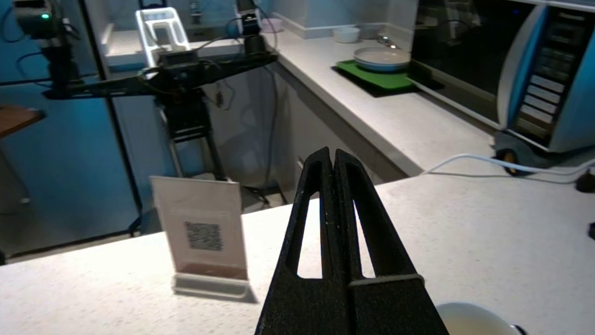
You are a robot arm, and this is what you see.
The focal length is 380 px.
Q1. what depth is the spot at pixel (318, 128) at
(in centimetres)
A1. 129 centimetres.

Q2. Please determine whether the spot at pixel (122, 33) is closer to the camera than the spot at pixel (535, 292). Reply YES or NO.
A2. NO.

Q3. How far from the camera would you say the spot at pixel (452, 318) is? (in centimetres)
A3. 34 centimetres.

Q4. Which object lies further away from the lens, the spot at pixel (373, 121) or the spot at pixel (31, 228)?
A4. The spot at pixel (31, 228).

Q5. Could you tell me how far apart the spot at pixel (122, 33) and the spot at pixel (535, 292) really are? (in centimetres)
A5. 192 centimetres.

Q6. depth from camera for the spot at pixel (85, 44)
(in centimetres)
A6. 146 centimetres.

